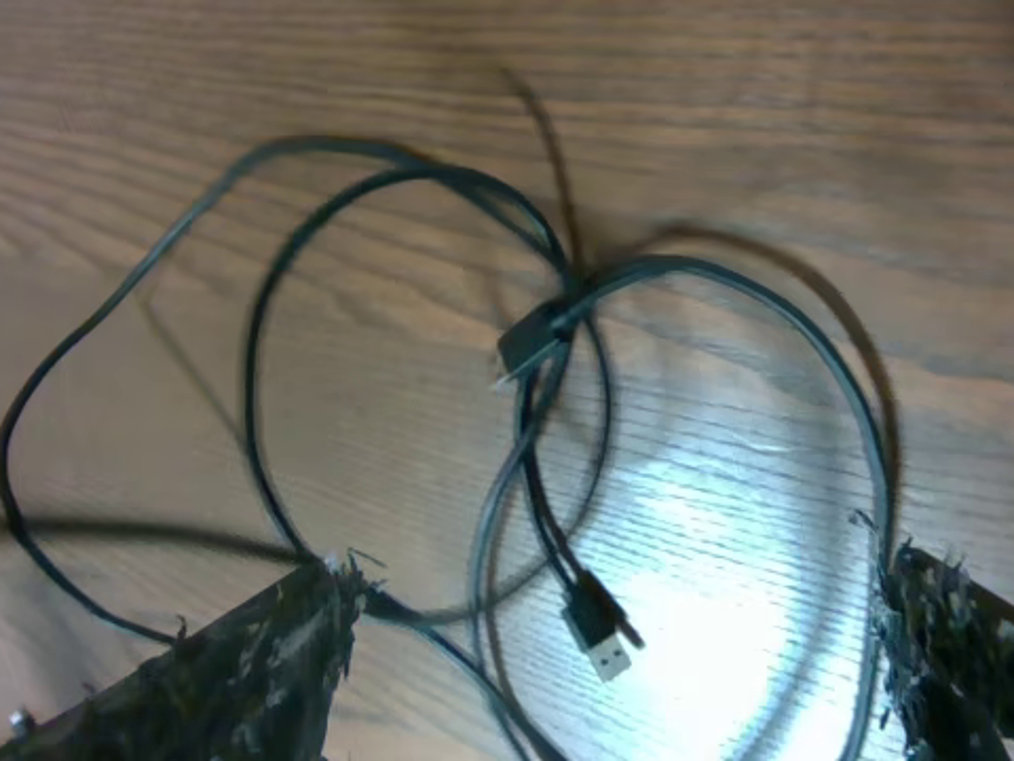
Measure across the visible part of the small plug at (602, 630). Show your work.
Actual size ≈ 3.5 cm
Opposite edges: (574, 588), (627, 667)
Apparent size = √((627 - 574)² + (667 - 588)²) = 95 px
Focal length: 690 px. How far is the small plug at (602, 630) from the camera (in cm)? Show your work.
Distance from the camera = focal length · actual size / apparent size = 690 · 3.5 / 95 = 25.4 cm
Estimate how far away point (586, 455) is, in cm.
24.9
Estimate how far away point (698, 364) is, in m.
0.225
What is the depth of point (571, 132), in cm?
23.0
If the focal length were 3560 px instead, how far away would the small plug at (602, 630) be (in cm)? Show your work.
Distance from the camera = focal length · actual size / apparent size = 3560 · 3.5 / 95 = 131.2 cm
